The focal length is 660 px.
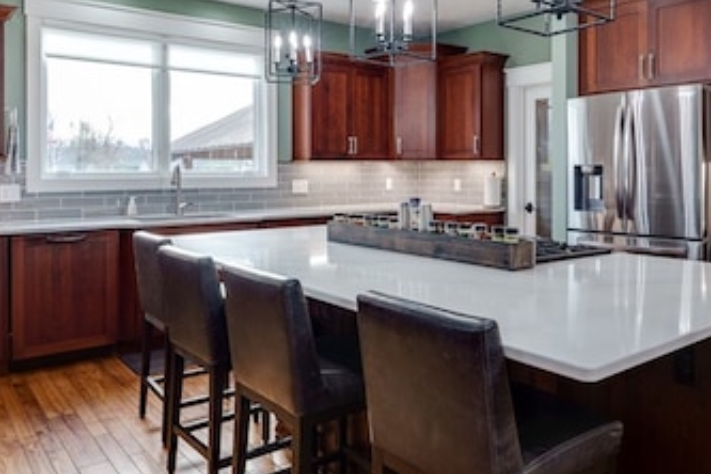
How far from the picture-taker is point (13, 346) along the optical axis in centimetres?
412

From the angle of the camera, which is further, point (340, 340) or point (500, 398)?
point (340, 340)

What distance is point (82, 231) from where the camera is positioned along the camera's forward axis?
168 inches

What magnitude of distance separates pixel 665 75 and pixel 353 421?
113 inches

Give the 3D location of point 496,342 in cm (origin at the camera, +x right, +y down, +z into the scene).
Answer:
(29, 21, 137)

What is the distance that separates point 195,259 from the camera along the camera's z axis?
241 centimetres

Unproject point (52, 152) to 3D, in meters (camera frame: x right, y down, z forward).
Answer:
(-2.11, -0.61, 4.66)

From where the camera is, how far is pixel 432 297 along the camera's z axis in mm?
1866

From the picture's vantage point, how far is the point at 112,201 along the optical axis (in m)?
4.91

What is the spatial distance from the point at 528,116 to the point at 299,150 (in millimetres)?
2051

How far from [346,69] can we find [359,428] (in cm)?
387

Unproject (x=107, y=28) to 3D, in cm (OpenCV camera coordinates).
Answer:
(-180, -153, 473)

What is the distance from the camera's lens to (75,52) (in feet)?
15.4

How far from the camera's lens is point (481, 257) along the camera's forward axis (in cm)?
238

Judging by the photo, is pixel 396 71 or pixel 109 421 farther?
pixel 396 71

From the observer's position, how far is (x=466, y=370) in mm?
1395

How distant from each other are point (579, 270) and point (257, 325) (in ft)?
3.65

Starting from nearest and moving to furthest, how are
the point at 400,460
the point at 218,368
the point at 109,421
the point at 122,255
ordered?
the point at 400,460 → the point at 218,368 → the point at 109,421 → the point at 122,255

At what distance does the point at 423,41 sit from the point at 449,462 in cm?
466

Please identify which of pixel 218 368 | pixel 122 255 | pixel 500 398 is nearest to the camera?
pixel 500 398

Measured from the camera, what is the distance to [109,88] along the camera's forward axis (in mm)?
4868

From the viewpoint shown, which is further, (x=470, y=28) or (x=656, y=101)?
(x=470, y=28)

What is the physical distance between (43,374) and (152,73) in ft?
7.45
